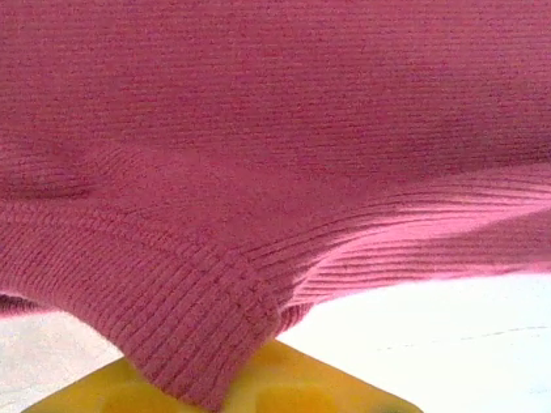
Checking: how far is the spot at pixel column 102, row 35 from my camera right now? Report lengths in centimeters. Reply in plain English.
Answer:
The spot at pixel column 102, row 35 lies at roughly 10.6 cm from the camera.
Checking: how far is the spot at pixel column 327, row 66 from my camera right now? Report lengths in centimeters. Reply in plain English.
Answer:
The spot at pixel column 327, row 66 lies at roughly 12.1 cm from the camera.
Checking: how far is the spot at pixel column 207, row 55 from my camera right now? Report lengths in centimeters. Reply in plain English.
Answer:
The spot at pixel column 207, row 55 lies at roughly 11.3 cm from the camera.
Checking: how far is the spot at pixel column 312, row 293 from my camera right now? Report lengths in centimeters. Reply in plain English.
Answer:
The spot at pixel column 312, row 293 lies at roughly 10.8 cm from the camera.
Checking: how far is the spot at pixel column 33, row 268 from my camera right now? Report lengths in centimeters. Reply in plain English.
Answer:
The spot at pixel column 33, row 268 lies at roughly 8.7 cm from the camera.
